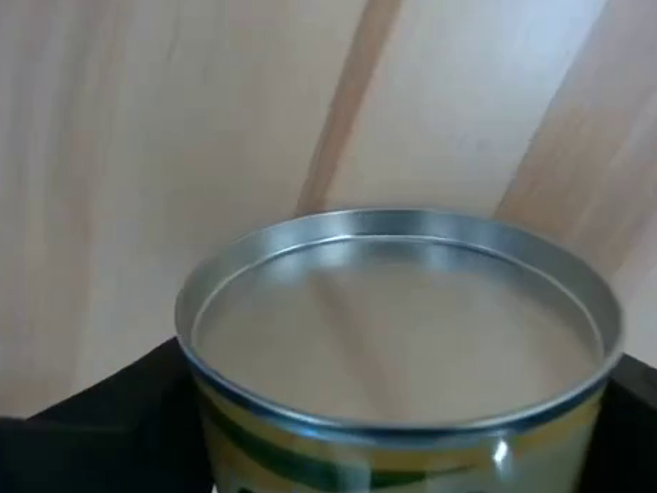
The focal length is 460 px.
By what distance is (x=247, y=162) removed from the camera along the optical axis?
0.10 meters

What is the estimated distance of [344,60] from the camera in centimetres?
9.5

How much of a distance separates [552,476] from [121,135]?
0.10 m

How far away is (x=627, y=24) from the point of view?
0.09m

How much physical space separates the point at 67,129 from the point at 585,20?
0.367 feet

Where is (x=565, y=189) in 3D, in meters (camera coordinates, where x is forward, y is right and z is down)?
(0.104, 0.054, -0.013)

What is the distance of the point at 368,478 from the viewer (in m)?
0.06

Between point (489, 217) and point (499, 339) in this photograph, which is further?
point (489, 217)

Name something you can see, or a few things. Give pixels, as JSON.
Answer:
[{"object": "can", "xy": [398, 342]}]

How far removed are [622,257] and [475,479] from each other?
7.7cm

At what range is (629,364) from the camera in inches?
2.96

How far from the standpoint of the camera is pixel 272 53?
0.313ft

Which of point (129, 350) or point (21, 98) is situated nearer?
point (21, 98)

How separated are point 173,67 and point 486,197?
74 mm

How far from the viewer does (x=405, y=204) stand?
107mm

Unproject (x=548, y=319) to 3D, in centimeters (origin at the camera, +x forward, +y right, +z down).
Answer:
(9.1, 4.4, 1.5)

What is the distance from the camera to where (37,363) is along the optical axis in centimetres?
12.9
